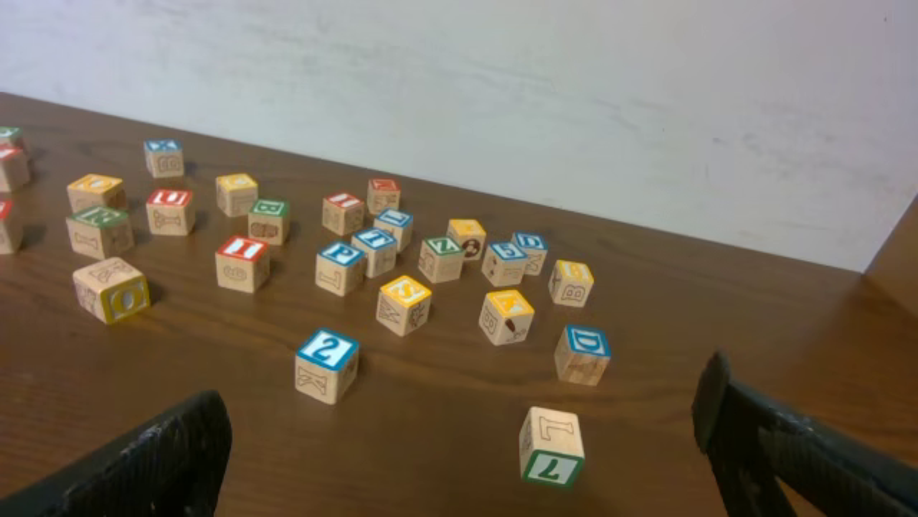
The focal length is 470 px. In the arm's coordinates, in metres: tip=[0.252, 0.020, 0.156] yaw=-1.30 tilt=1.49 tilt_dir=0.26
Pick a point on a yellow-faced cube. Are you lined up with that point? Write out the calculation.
Yellow-faced cube: at (571, 277)
Where the gripper would land if lowered straight down: below the image
Gap right in the image ≈ 0.128 m
Gap up in the image ≈ 0.294 m
Image right, in the arm's axes = (cos(yaw), sin(yaw)) = (cos(-1.30), sin(-1.30)) = (0.267, -0.964)
Image up, in the arm's axes = (-sin(yaw), cos(yaw)) = (0.964, 0.267)
Move = gap right * image right + gap up * image up = 0.128 * (0.267, -0.964) + 0.294 * (0.964, 0.267) = (0.318, -0.045) m
Goal = tip + move = (0.252, 0.020) + (0.318, -0.045) = (0.570, -0.025) m
Length of the move = sqrt(0.318^2 + (-0.045)^2) = 0.321 m
Lined up (within 0.02 m)? 0.321 >= 0.02, so no
